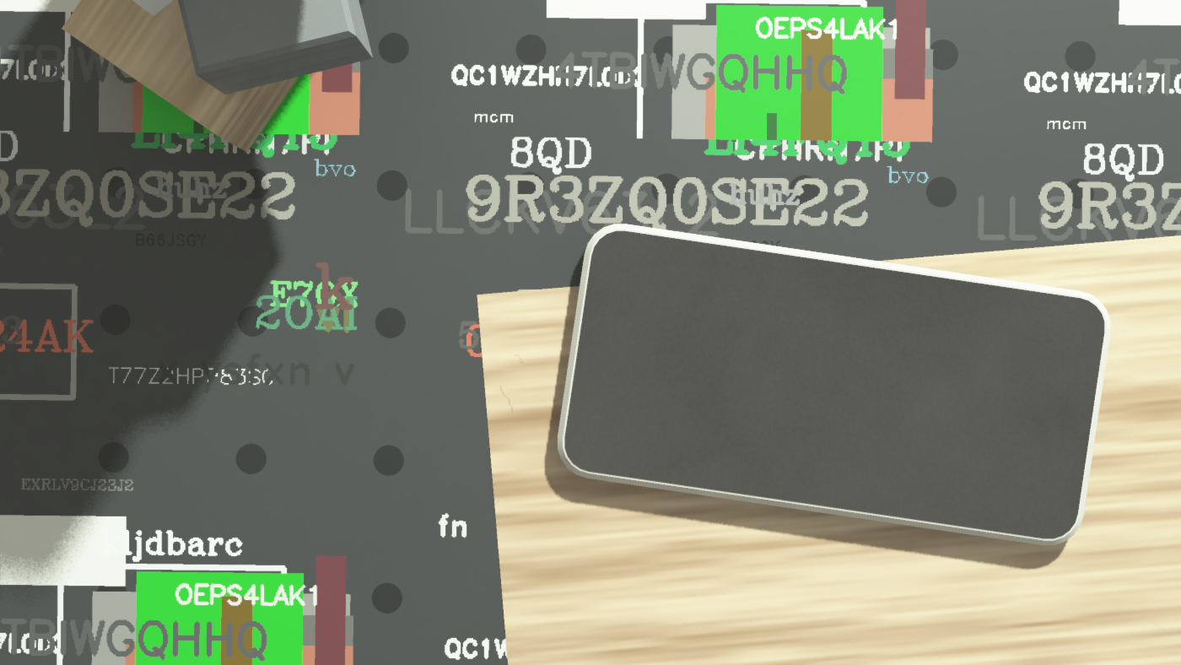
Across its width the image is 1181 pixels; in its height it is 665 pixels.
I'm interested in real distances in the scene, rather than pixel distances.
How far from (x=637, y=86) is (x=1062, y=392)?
14.5cm

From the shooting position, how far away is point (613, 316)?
0.58 meters

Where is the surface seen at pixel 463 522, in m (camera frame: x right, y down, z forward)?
(-0.036, 0.053, 0.591)

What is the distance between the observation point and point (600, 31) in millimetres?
591

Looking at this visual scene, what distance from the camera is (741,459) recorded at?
58.3 cm

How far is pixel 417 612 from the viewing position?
1.938 feet

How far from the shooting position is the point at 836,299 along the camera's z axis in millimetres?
583

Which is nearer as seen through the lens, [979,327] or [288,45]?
[288,45]

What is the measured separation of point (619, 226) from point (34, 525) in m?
0.18

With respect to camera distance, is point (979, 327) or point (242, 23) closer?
point (242, 23)

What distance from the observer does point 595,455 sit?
0.58 m

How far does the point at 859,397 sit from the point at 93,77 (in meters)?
0.23

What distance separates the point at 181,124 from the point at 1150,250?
273 millimetres

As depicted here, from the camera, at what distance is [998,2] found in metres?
0.59

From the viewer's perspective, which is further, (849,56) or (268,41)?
(849,56)

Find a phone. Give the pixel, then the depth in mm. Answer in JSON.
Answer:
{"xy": [833, 384], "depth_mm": 583}

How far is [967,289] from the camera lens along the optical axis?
583 mm

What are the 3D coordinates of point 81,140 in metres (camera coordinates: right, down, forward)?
(-0.143, -0.054, 0.591)
